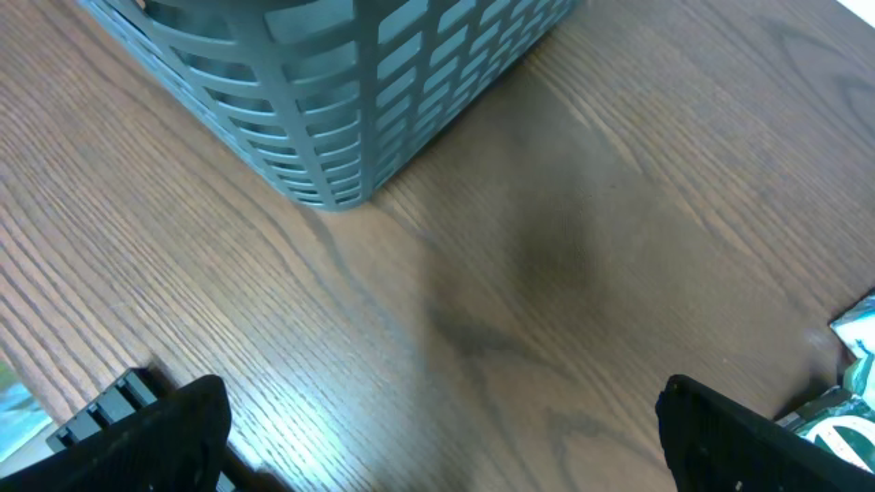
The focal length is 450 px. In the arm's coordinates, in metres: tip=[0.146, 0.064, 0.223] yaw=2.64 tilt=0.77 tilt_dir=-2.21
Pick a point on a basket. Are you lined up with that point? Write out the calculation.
Basket: at (323, 82)
Going straight down, the gripper lands at: (394, 392)
Offset right in the image: about -0.039 m
Offset up in the image: about 0.113 m
Image right, in the arm's axes = (cos(yaw), sin(yaw)) = (cos(2.64), sin(2.64)) = (-0.877, 0.481)
Image up, in the arm's axes = (-sin(yaw), cos(yaw)) = (-0.481, -0.877)
Move = offset right * image right + offset up * image up = -0.039 * (-0.877, 0.481) + 0.113 * (-0.481, -0.877) = (-0.020, -0.118) m
New position = tip + move = (0.146, 0.064) + (-0.020, -0.118) = (0.126, -0.054) m
Distance to move = sqrt((-0.020)^2 + (-0.118)^2) = 0.120 m
Lined up (within 0.02 m)? 0.120 >= 0.02, so no
